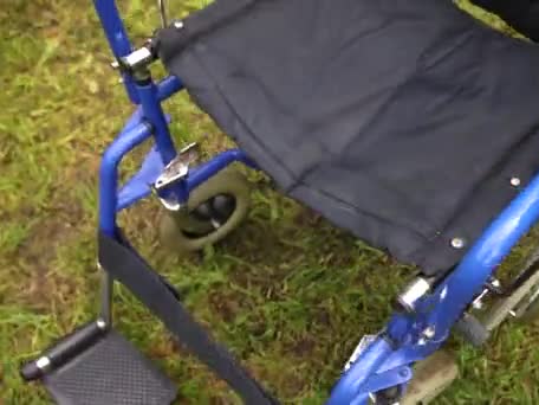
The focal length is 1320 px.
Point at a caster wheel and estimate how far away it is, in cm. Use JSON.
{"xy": [208, 212], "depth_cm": 197.3}
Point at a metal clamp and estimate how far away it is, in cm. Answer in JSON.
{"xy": [175, 175], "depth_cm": 172.7}
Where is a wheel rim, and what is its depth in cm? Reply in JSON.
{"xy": [213, 213], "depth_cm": 198.4}
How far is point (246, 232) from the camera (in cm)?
206.4
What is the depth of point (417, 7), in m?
1.803
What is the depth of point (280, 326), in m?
1.989
